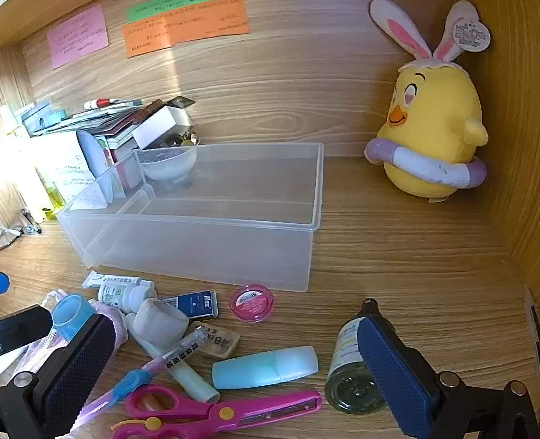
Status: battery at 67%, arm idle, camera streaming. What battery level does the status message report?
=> 67%
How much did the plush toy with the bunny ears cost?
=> I can't tell its price from the photo.
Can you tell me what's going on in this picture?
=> A robot gripper reaches over a wooden surface with a clear plastic bin, a plush toy and an assortment of small items such as scissors, tubes and a bottle.
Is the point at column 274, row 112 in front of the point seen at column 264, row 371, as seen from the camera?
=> no
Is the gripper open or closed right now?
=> The gripper is open.
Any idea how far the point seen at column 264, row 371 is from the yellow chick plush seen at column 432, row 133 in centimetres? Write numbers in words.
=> twenty-eight centimetres
